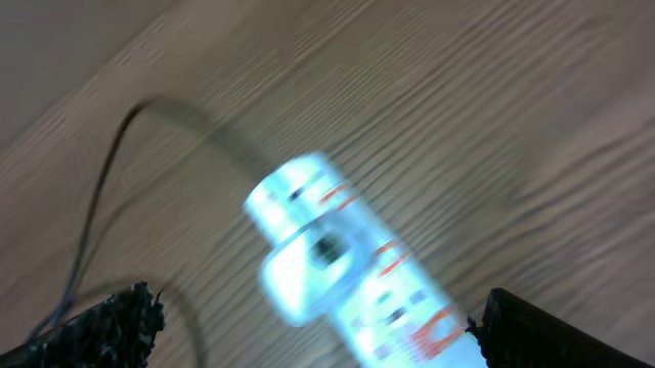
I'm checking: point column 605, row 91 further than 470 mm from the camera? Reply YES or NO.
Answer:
NO.
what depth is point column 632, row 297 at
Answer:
205 mm.
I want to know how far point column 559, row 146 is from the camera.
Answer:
236 mm.
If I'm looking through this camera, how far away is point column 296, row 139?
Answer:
287 mm.
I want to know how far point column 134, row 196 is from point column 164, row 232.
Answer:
52 mm.
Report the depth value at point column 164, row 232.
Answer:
296 mm.
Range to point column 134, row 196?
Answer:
314 mm.
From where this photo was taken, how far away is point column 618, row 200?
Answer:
218 mm.
